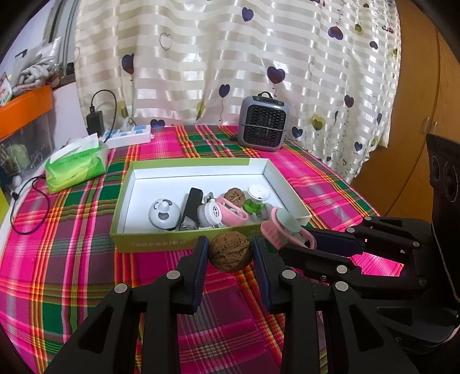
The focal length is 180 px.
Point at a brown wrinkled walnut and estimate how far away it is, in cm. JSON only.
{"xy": [230, 255], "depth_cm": 10.5}
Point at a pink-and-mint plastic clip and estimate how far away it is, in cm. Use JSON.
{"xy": [280, 224], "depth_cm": 12.0}
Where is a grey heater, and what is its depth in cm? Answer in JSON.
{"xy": [263, 126], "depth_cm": 38.7}
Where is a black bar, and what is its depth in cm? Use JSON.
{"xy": [192, 204], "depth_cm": 21.0}
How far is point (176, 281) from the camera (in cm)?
7.2
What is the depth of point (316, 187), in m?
0.336
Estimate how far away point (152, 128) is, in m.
0.472
